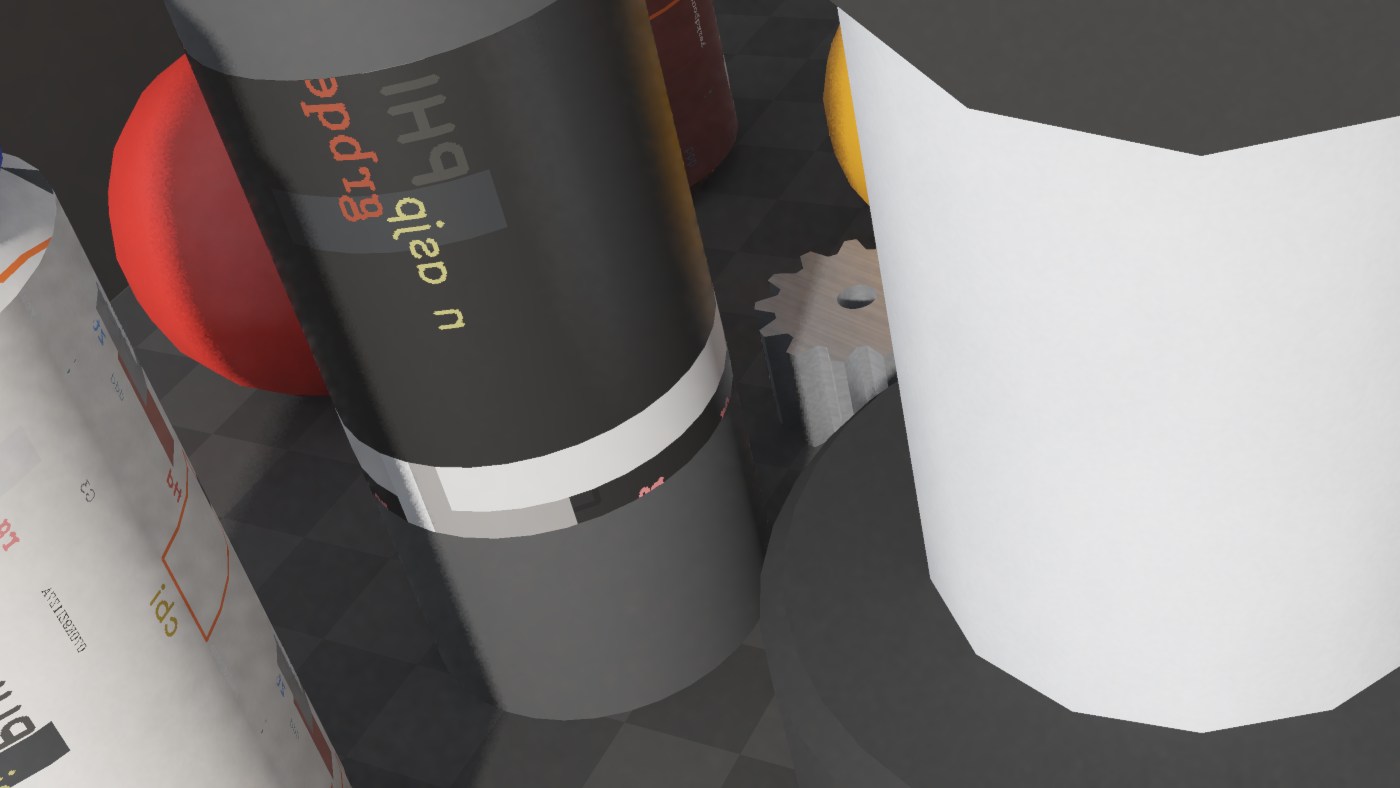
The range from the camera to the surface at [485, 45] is 8.0 in.
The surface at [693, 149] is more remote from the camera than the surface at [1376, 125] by 8.8 in.
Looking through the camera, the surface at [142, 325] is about 15.4 in away.
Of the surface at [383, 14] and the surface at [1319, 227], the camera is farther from the surface at [383, 14].
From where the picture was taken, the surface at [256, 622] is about 8.2 in away.
